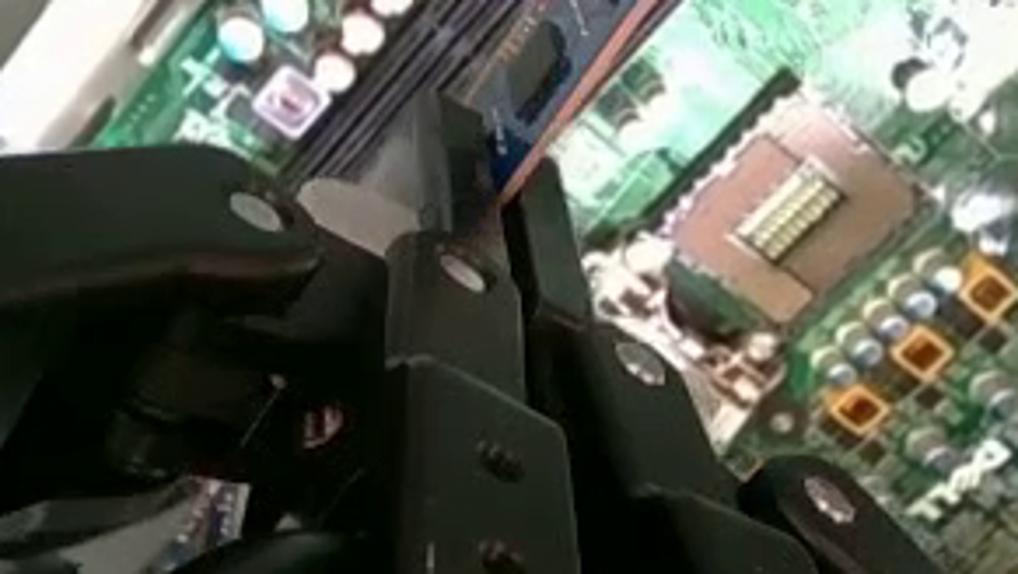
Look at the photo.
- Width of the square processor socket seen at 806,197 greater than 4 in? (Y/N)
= N
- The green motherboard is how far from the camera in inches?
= 11.3
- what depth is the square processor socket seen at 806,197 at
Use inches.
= 11.0
